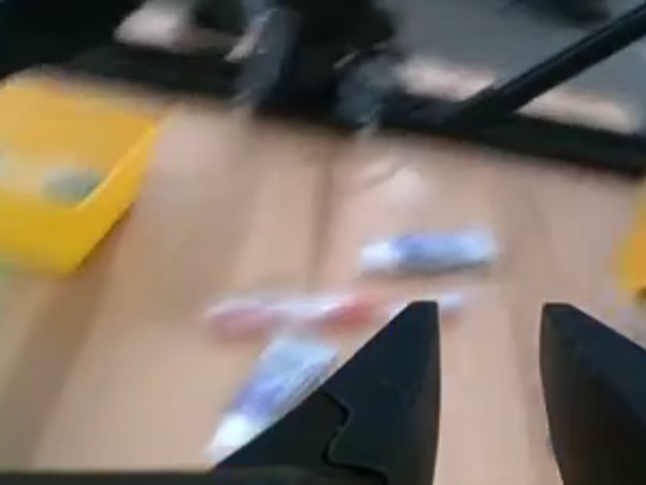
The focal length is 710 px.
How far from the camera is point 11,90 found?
1.641ft

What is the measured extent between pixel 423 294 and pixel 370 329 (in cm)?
5.4

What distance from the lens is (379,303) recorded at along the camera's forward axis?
1.481 ft

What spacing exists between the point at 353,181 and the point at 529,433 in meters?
0.260

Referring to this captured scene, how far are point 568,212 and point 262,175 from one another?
0.842ft

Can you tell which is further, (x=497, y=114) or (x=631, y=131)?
(x=631, y=131)

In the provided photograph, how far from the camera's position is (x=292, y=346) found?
0.406 meters

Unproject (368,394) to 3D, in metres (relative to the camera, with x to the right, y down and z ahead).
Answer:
(0.005, 0.016, 0.075)

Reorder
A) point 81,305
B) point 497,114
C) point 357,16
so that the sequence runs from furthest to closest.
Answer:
point 497,114 → point 357,16 → point 81,305

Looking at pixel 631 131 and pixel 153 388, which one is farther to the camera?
pixel 631 131

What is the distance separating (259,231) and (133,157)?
9.6 centimetres

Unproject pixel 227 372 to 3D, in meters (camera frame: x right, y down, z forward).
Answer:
(-0.050, 0.070, 0.396)

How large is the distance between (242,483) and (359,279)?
1.439 ft

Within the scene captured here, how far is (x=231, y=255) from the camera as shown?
1.561 ft

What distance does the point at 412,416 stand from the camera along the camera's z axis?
0.074 m

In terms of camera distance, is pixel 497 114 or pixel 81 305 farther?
pixel 497 114

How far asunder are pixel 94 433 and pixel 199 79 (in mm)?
370

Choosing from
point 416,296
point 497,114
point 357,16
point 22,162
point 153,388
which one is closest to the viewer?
point 153,388

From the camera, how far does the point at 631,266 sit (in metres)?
0.450

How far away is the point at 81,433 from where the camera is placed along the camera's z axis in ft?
1.169

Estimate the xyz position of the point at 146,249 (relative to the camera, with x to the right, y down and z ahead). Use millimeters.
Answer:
(-110, 4, 471)

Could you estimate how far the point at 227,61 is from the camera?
675 mm

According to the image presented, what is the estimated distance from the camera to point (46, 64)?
0.291 metres
